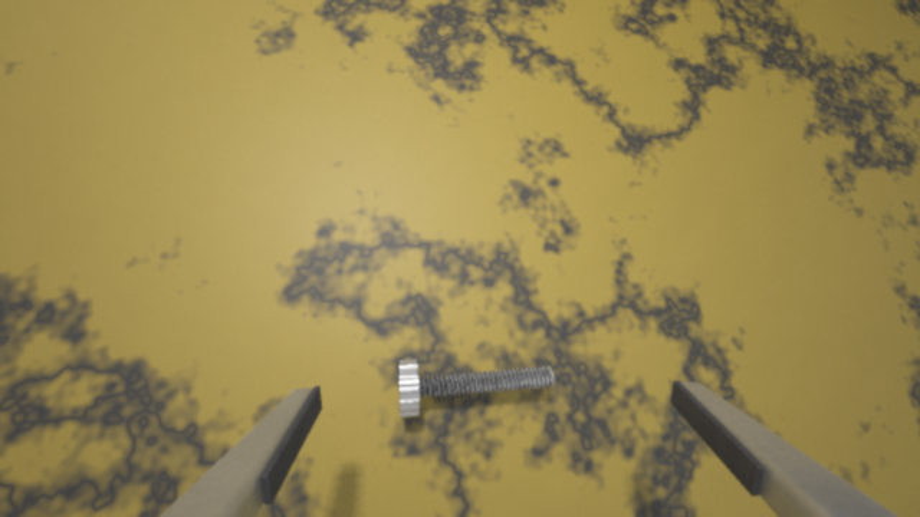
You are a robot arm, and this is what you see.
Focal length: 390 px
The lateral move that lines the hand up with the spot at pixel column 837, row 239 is 18.1 cm to the right.
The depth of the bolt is 13.9 cm.
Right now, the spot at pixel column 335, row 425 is 7.3 cm from the gripper tips.
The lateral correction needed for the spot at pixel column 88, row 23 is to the left.
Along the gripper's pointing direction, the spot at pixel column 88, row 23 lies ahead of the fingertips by 10.9 cm.
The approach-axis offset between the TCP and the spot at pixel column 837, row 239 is 10.3 cm.
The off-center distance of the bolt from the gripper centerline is 0.7 cm to the left.
